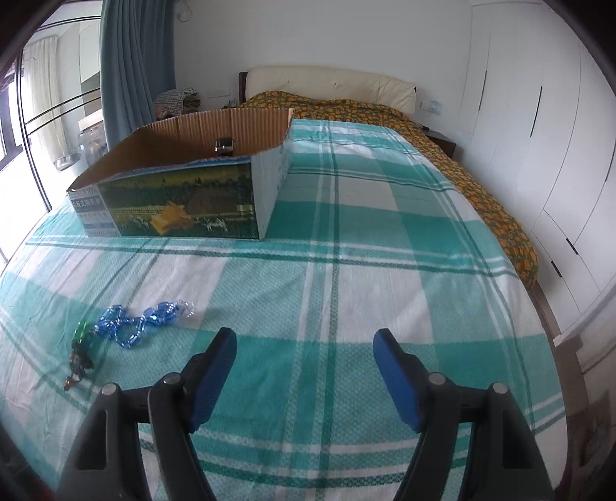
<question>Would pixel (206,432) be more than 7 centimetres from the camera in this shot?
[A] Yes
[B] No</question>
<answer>A</answer>
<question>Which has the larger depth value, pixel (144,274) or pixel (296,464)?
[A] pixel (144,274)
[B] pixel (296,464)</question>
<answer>A</answer>
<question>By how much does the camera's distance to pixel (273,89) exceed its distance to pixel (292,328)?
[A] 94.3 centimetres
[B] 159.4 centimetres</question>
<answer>B</answer>
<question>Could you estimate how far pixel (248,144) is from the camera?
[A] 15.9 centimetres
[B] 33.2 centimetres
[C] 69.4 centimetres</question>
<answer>B</answer>
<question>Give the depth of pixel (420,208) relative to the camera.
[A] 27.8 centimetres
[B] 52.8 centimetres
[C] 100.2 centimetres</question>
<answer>A</answer>
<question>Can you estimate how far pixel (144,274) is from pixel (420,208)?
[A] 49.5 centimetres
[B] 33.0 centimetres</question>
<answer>B</answer>
